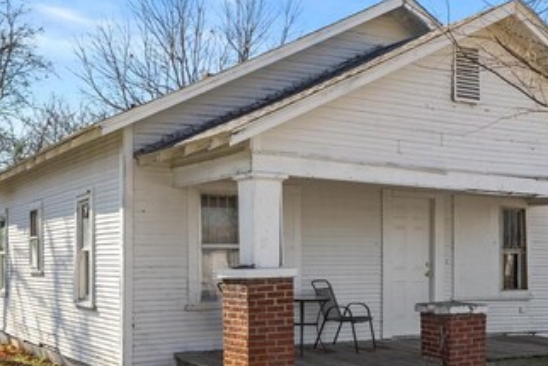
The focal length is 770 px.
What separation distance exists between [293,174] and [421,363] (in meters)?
2.72

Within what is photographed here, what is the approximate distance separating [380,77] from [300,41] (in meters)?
2.02

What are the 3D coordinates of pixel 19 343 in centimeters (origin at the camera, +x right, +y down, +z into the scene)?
(-466, 294, 1407)

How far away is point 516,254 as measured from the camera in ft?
41.8

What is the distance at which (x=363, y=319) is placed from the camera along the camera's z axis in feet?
32.2

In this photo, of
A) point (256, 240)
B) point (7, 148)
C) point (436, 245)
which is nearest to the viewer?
point (256, 240)

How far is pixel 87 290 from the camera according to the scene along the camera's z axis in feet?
35.9

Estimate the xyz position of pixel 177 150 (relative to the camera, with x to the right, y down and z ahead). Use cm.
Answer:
(-109, -36, 886)

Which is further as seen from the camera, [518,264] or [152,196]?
[518,264]

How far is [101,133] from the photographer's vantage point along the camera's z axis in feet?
30.1

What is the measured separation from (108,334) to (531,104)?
643 cm

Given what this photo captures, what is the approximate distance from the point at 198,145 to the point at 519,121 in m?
4.58

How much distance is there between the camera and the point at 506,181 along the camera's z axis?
33.1 feet

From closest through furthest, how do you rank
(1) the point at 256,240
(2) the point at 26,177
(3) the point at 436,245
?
(1) the point at 256,240, (3) the point at 436,245, (2) the point at 26,177

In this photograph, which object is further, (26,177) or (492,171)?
(26,177)

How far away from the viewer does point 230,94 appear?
10.4 m

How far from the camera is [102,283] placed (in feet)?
32.9

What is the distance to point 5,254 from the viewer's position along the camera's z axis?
49.9 ft

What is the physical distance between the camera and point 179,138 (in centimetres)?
967

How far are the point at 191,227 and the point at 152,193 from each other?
66 cm

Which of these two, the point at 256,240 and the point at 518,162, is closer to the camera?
the point at 256,240

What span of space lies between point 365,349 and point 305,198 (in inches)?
88.6

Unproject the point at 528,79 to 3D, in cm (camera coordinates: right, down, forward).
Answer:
(352, -143, 1067)
